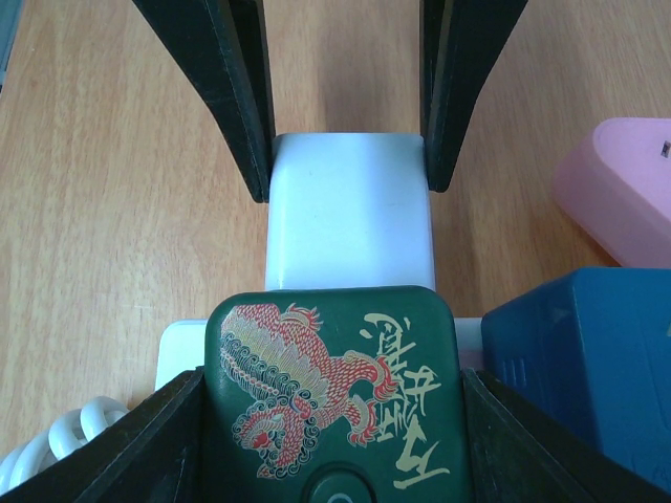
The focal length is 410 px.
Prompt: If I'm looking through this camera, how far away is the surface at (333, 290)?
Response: The distance from the camera to the surface at (333, 290) is 0.094 meters.

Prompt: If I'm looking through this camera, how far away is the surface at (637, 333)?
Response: The distance from the camera to the surface at (637, 333) is 0.090 meters.

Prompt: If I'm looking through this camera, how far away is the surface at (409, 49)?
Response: The distance from the camera to the surface at (409, 49) is 0.222 meters.

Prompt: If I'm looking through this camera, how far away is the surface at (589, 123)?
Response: The distance from the camera to the surface at (589, 123) is 0.211 meters.

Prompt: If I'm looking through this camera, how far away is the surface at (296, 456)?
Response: The distance from the camera to the surface at (296, 456) is 0.081 meters.

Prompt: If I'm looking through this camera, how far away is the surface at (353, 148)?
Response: The distance from the camera to the surface at (353, 148) is 0.126 meters.

